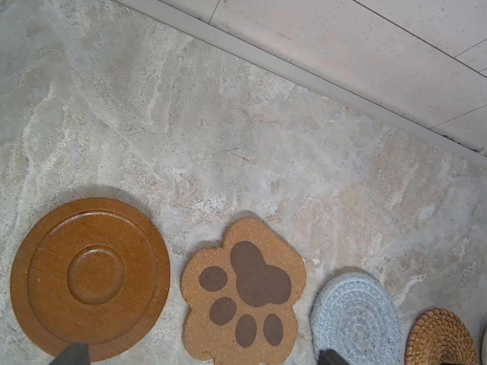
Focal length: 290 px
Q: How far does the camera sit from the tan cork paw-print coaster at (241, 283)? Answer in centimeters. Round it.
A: 25 cm.
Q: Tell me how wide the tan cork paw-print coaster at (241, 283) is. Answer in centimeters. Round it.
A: 12 cm.
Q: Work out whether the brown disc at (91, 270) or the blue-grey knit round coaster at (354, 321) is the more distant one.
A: The blue-grey knit round coaster.
